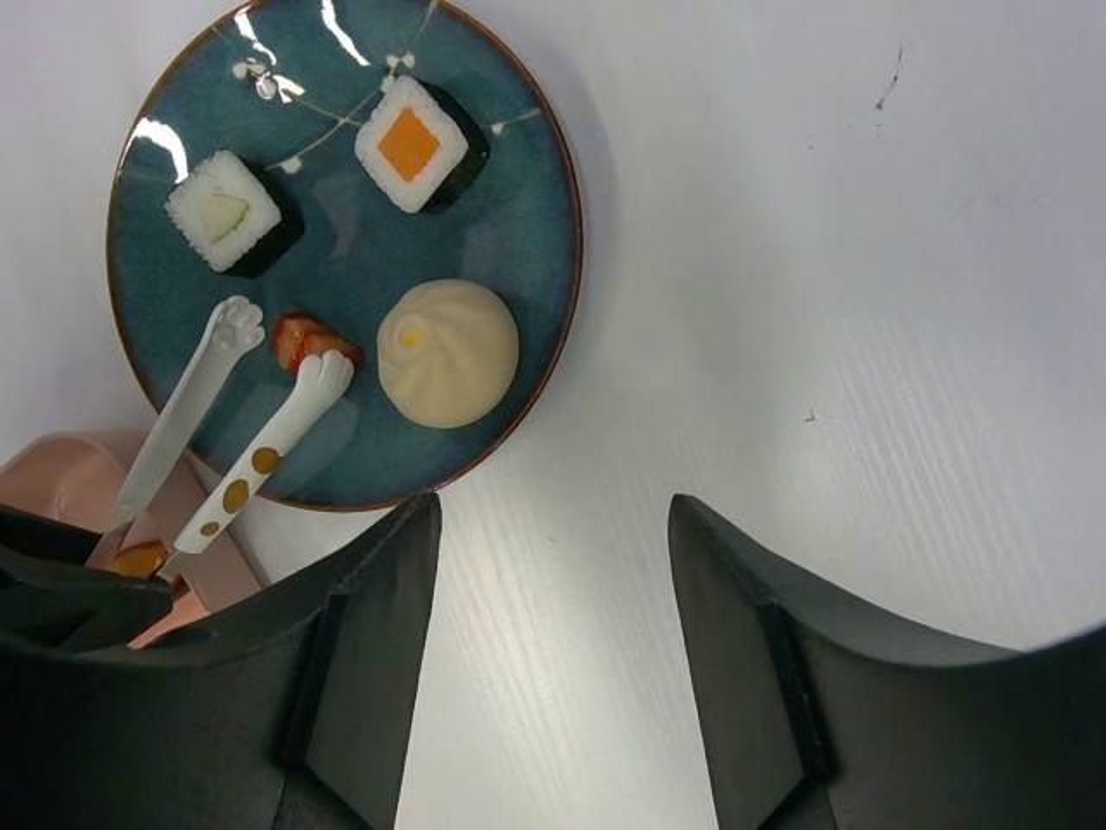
Would you say the beige bun is narrower than 0.1 meters?
Answer:
Yes.
On screen, relative to the teal plate seen at (519, 225), is the beige bun up or down?
Answer:
Down.
Image-space vertical direction of the orange-topped rice cube seen at (415, 142) relative to the beige bun: up or down?
Answer:
Up.
